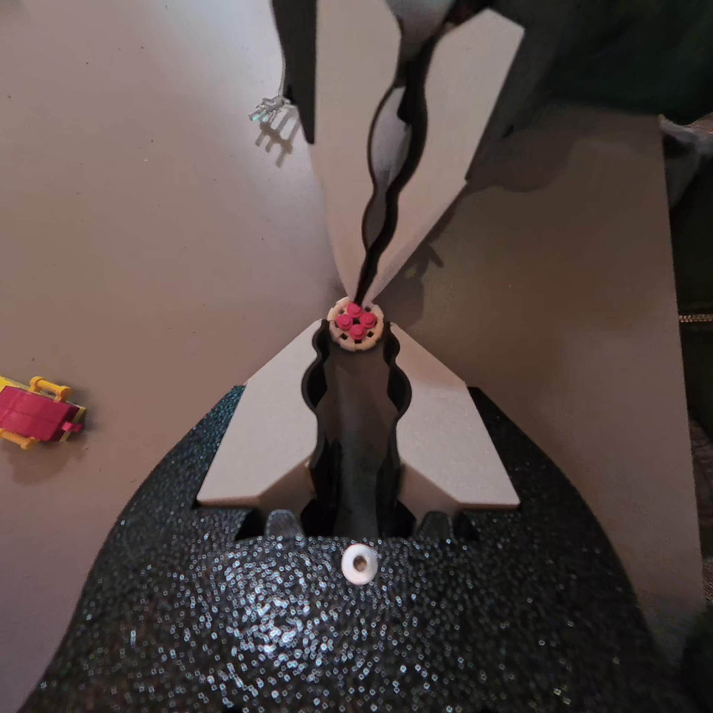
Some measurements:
Has the flat tan counter @ (154, 231) got more than 100 millimetres of space between it and the camera?
yes
Has the spot at (30, 398) got more than 200 millimetres of space between it and the camera?
no
Has the spot at (517, 483) got more than 100 millimetres of space between it and the camera?
no
